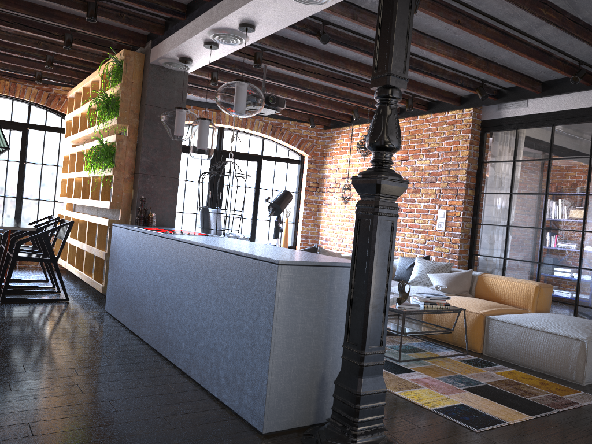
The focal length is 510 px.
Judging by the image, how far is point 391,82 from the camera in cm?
232

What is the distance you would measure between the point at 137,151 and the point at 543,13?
12.1 ft

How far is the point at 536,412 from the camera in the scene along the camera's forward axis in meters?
3.11

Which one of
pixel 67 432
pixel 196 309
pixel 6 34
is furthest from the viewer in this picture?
pixel 6 34

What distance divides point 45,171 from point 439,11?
141 feet

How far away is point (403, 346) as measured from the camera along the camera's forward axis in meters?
4.53

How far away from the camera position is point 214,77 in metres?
5.97

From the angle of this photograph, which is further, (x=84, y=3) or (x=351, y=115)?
(x=351, y=115)

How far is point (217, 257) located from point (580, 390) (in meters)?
2.81

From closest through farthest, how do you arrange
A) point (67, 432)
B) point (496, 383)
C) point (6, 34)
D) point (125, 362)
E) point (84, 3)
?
point (67, 432), point (125, 362), point (496, 383), point (84, 3), point (6, 34)

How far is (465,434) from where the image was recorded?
2689 mm

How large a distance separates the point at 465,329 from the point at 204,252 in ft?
8.16

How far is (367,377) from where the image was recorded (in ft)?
7.65

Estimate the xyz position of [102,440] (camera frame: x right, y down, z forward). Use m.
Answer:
(-0.85, 0.94, 2.24)

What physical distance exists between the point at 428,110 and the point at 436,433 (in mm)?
4865

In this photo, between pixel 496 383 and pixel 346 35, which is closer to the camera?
pixel 496 383

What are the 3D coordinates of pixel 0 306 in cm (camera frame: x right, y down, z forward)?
(-269, 74, 466)

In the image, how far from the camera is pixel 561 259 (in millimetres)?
5356

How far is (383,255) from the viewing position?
236cm

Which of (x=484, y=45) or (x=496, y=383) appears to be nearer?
(x=496, y=383)

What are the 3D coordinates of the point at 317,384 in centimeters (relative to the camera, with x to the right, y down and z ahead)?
(11, 81, 260)

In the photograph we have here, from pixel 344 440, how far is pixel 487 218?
4471mm

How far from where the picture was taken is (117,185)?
501 centimetres
